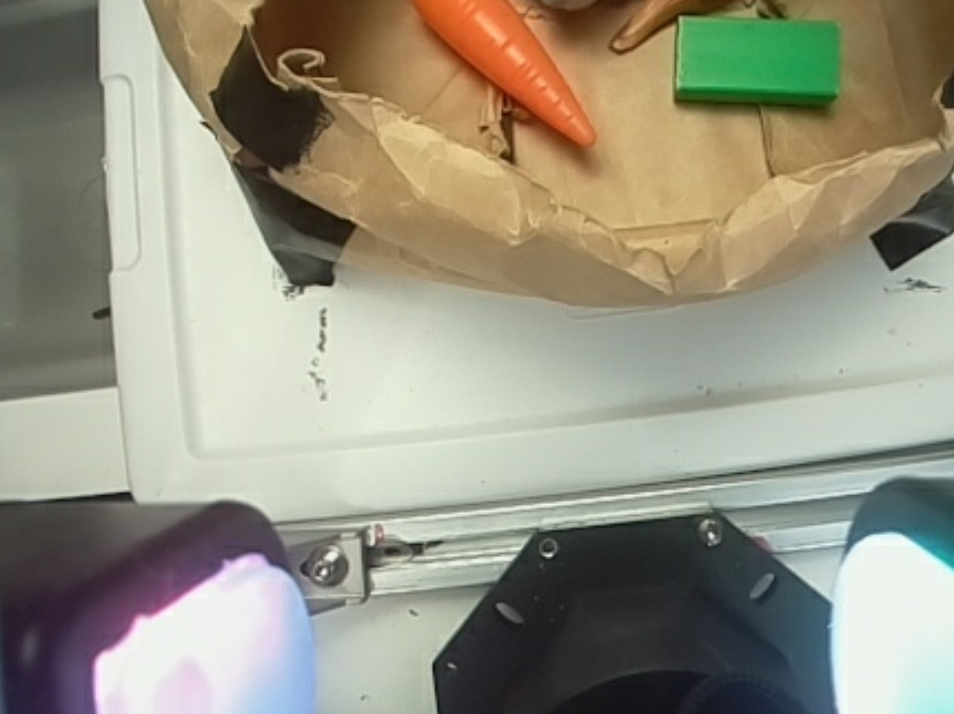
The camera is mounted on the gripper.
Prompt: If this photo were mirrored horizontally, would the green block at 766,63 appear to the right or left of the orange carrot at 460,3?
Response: left

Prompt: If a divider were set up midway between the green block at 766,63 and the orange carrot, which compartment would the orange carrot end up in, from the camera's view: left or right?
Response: left

